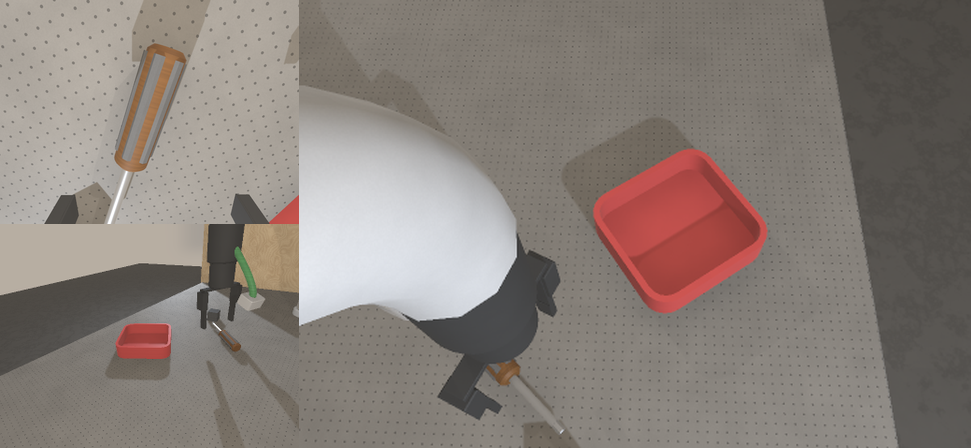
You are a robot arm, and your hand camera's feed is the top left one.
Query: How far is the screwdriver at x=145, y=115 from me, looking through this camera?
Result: The screwdriver at x=145, y=115 is at a depth of 98 millimeters.
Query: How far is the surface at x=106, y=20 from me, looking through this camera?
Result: The surface at x=106, y=20 is at a depth of 104 millimeters.
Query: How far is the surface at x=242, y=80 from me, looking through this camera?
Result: The surface at x=242, y=80 is at a depth of 117 millimeters.
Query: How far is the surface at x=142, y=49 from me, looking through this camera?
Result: The surface at x=142, y=49 is at a depth of 110 millimeters.
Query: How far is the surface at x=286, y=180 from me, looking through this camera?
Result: The surface at x=286, y=180 is at a depth of 143 millimeters.
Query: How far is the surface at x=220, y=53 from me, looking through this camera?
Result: The surface at x=220, y=53 is at a depth of 111 millimeters.
